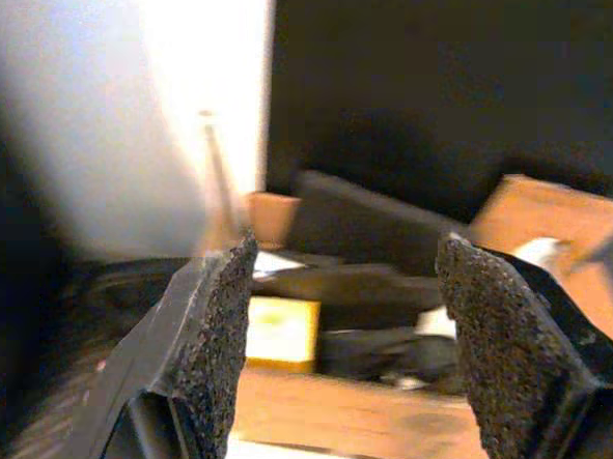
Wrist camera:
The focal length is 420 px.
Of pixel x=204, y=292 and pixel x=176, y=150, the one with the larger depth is pixel x=176, y=150.
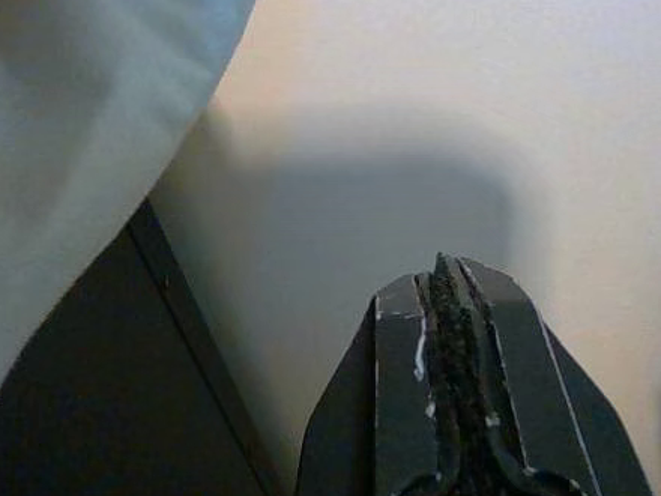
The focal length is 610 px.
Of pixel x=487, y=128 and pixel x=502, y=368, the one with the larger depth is pixel x=487, y=128.
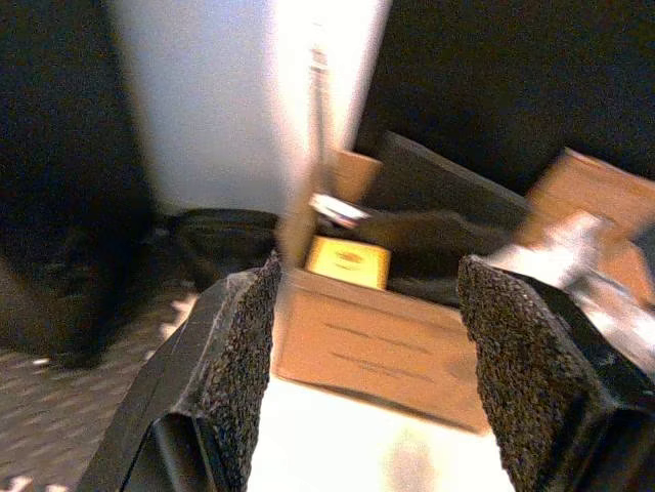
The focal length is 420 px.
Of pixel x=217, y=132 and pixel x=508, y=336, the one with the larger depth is pixel x=217, y=132.
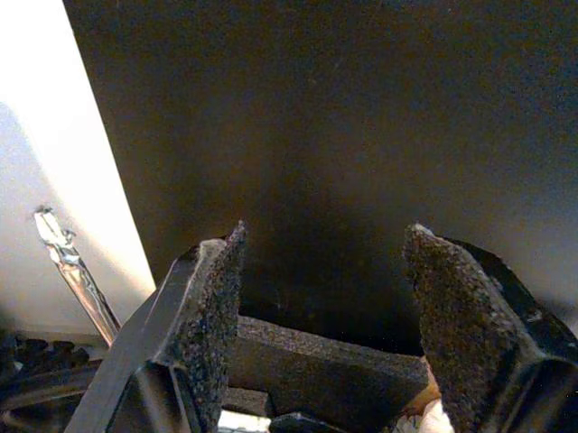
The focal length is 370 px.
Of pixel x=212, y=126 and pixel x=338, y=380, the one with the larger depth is pixel x=338, y=380.
